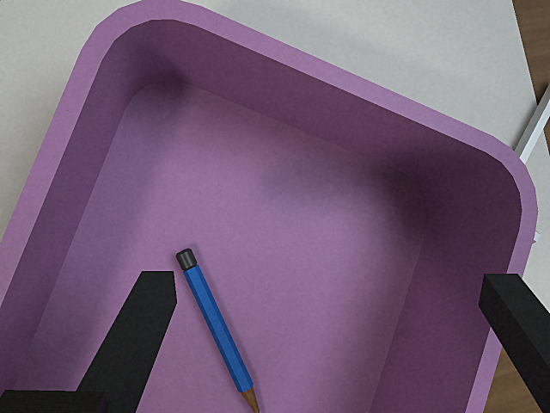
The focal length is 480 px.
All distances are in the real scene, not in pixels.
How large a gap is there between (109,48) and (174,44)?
3.2 centimetres

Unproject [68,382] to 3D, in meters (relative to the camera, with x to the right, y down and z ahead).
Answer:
(-0.091, 0.078, 0.212)

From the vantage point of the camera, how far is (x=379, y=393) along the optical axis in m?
0.24

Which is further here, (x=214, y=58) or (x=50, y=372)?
(x=50, y=372)

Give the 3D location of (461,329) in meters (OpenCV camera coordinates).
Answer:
(0.075, 0.050, 0.194)

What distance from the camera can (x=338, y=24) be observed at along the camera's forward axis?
0.25 m

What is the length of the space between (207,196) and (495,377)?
18.2 cm

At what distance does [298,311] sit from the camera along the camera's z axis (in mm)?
234

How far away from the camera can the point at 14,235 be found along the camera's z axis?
14.7 centimetres

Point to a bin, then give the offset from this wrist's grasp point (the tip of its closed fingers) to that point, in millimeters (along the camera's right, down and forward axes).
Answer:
(274, 220), offset (-15, -17, 94)

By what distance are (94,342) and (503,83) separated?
0.25 m

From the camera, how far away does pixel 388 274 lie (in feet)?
0.80

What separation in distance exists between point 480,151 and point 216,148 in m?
0.12

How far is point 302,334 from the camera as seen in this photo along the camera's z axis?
0.23m

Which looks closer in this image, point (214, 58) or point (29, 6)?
point (214, 58)

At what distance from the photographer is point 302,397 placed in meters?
0.23

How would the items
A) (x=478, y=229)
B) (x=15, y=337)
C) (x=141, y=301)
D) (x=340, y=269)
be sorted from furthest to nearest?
(x=340, y=269), (x=478, y=229), (x=15, y=337), (x=141, y=301)

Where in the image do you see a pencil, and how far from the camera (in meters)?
[217,326], 0.218 meters

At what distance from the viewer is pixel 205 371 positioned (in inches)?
8.81
